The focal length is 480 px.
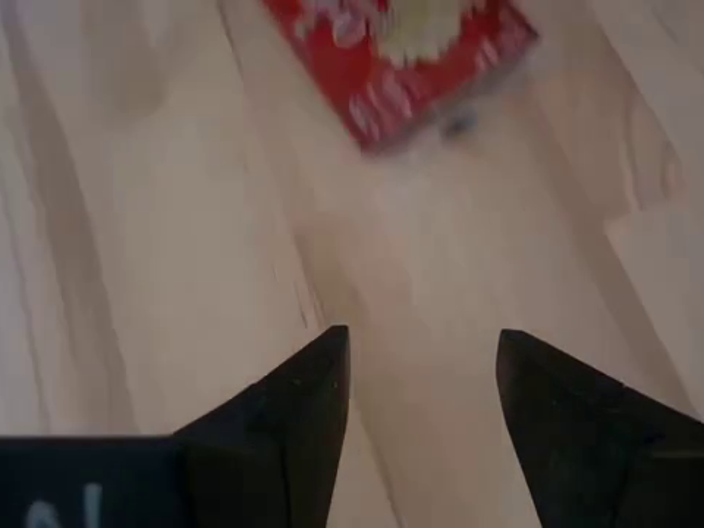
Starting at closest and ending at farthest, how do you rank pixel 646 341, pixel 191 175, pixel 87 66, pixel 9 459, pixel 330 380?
1. pixel 9 459
2. pixel 330 380
3. pixel 646 341
4. pixel 191 175
5. pixel 87 66

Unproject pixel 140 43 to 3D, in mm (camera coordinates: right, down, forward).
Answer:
(-133, -139, 309)

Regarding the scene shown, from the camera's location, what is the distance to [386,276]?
0.785 feet

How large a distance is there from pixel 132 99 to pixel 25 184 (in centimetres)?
8.5

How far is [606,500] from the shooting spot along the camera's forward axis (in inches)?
2.43

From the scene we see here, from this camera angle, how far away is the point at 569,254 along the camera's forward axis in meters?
0.220

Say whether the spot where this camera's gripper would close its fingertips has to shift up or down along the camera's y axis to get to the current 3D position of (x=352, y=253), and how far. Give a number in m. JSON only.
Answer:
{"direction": "up", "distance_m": 0.026}

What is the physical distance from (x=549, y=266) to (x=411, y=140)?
0.316 feet

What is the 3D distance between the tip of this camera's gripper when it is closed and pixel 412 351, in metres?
0.123

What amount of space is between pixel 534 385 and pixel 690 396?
16.8 centimetres

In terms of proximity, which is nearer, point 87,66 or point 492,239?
point 492,239

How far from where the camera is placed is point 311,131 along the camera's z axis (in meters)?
0.266

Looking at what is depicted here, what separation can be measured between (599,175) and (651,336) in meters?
0.081

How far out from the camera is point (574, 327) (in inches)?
8.42

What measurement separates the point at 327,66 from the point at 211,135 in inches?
3.11

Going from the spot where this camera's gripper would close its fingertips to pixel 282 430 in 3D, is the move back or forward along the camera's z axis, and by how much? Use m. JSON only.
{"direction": "back", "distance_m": 0.047}

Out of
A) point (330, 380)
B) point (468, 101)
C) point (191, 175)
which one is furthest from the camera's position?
point (191, 175)

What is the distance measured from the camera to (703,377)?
0.648 ft

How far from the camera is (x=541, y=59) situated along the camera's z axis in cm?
24.3

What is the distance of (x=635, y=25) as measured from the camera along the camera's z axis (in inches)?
9.24

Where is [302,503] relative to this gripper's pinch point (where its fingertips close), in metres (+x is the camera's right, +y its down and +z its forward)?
(-0.025, 0.014, -0.041)

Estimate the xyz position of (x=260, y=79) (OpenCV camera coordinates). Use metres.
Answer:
(-0.053, -0.107, 0.281)

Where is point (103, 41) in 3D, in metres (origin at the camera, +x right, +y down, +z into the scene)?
(-0.159, -0.143, 0.316)

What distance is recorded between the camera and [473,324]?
0.736 ft

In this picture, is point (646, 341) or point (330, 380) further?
point (646, 341)
